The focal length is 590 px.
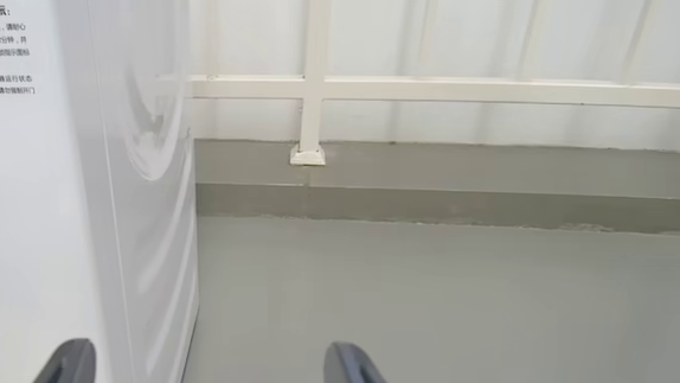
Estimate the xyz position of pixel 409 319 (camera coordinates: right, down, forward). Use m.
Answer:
(0.101, 0.192, 0.902)

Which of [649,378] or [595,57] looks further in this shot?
[595,57]

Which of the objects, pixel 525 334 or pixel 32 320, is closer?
pixel 32 320

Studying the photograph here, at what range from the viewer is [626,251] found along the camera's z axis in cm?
113.9

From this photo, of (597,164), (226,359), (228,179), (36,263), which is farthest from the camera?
(597,164)

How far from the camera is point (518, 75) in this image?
1.229m

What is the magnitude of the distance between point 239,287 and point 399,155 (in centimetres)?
51.1

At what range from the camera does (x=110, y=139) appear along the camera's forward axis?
1.227 ft

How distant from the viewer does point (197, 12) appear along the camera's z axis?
3.630 ft

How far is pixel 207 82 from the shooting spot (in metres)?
1.088

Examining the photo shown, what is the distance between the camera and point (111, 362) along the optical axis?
38.6 cm

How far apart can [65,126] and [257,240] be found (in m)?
0.777

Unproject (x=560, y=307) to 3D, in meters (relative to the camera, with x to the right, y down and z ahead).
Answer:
(0.327, 0.180, 0.971)

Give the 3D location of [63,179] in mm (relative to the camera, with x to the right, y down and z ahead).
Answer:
(-161, -9, 320)

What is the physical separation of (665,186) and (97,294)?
3.777ft

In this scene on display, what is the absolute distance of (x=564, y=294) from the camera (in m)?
1.003

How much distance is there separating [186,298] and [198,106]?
59.4 cm

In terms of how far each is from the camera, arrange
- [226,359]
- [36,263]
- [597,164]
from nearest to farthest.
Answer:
[36,263]
[226,359]
[597,164]

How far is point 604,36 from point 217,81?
709 millimetres

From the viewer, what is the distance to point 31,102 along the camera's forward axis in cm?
29.9

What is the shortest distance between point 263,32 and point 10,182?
2.861 feet

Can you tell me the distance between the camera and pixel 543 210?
1.194 meters

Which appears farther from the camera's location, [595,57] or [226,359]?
[595,57]
